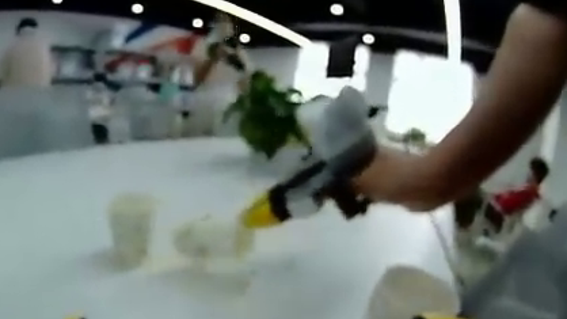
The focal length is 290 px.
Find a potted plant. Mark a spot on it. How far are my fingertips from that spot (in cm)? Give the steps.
Where the fingertips would meet: pixel (237, 308), depth ≈ 12.4 cm
Potted plant: pixel (269, 116), depth ≈ 81.7 cm
Ahead = object depth - fingertip depth = 81.7 - 12.4 = 69.3 cm
Right of the fingertips ≈ 7.8 cm
Down from the fingertips ≈ -28.8 cm
Straight-line distance = √(ahead² + right² + down²) = √(69.3² + 7.8² + (-28.8)²) = 75.5 cm
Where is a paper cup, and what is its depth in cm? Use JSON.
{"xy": [129, 228], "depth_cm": 33.3}
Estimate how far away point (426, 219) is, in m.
0.667
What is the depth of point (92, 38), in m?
3.994
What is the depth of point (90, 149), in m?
0.972
